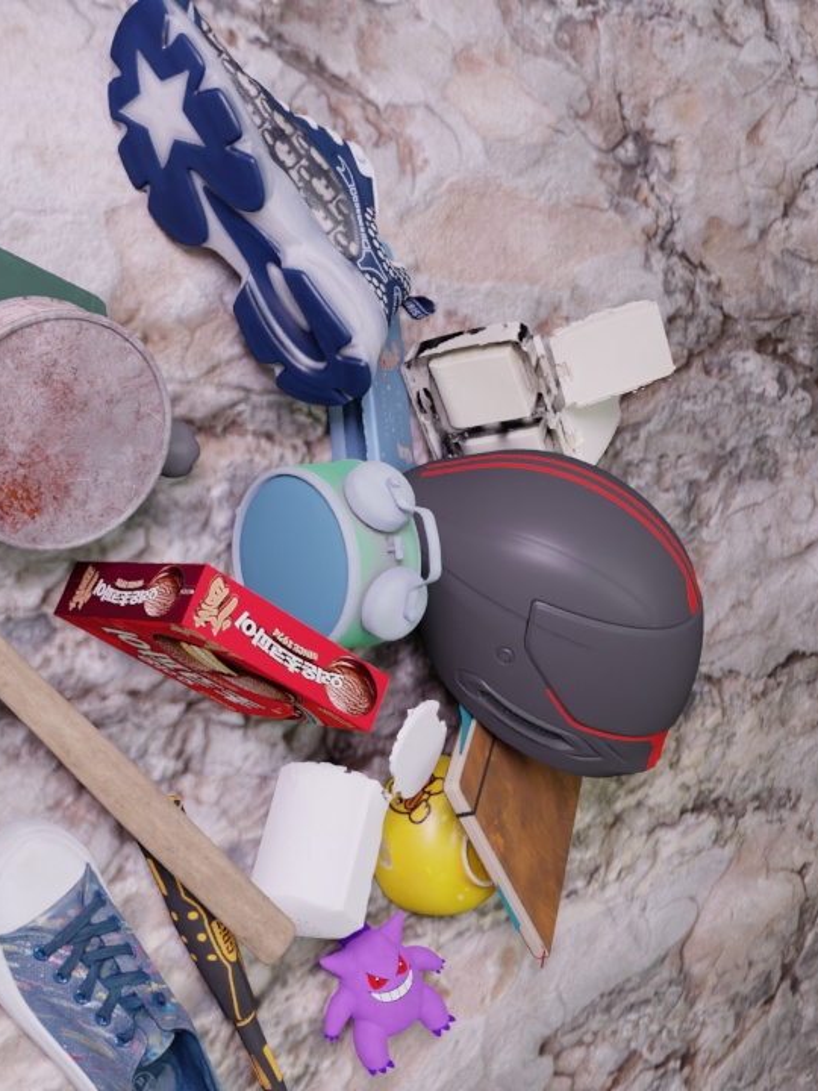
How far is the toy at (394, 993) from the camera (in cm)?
97.3
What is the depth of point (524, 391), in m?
0.967
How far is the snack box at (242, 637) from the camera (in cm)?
83.0
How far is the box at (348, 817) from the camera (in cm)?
91.8
